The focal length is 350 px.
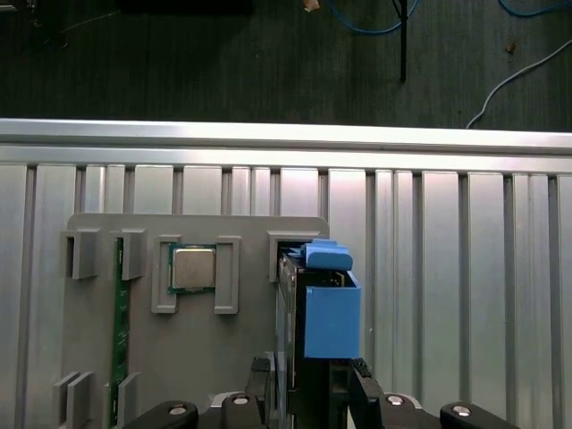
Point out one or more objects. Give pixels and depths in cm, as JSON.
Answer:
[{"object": "processor", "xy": [192, 269], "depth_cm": 26.7}, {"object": "green memory stick", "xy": [119, 323], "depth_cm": 25.5}]

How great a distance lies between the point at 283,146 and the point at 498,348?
24.6 cm

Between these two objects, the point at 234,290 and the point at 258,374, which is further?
the point at 234,290

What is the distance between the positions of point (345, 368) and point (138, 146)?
24.5cm

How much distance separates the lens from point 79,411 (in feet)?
0.83

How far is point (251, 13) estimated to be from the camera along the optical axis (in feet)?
3.75

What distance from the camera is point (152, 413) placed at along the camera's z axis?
0.10 metres

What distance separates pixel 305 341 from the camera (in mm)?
127

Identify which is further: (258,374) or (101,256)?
(101,256)

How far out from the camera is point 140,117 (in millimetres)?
1108

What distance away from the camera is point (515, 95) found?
116.9 cm

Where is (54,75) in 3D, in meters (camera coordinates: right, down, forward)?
(-0.733, -0.453, 1.106)

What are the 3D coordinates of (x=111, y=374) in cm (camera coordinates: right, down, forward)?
(-12.4, 11.1, 24.8)

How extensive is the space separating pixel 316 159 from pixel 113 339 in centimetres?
20.5

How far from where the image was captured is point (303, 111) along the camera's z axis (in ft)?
3.71

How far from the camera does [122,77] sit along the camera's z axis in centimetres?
111.3

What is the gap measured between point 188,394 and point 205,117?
976 mm

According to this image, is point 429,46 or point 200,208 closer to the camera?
point 200,208
